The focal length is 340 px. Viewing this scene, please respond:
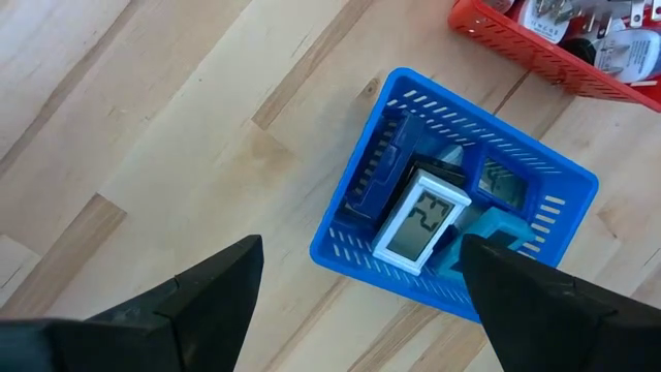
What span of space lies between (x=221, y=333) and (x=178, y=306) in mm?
19

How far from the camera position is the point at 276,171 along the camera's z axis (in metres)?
0.23

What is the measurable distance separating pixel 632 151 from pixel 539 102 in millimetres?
103

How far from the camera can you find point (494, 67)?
0.24 metres

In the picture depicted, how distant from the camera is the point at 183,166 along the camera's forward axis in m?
0.21

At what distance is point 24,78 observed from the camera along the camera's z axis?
0.19m

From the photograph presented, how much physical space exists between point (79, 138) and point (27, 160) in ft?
0.10

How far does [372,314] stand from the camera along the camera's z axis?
25.9 centimetres

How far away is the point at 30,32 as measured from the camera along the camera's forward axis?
0.19 m

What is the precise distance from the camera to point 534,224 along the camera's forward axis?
23.1 centimetres

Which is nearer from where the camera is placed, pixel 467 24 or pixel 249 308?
pixel 249 308

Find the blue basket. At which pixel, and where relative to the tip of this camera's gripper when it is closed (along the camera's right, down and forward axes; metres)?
(351, 223), offset (0.002, 0.004, 0.122)

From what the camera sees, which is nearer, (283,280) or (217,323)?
(217,323)

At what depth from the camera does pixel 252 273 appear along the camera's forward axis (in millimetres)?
95

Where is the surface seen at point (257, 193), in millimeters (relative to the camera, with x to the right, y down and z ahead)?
(-51, 3, 226)

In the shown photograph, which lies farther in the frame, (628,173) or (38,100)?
(628,173)

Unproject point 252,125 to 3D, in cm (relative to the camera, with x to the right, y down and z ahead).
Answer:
(-5.3, -4.2, 21.8)

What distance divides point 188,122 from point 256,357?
174 mm
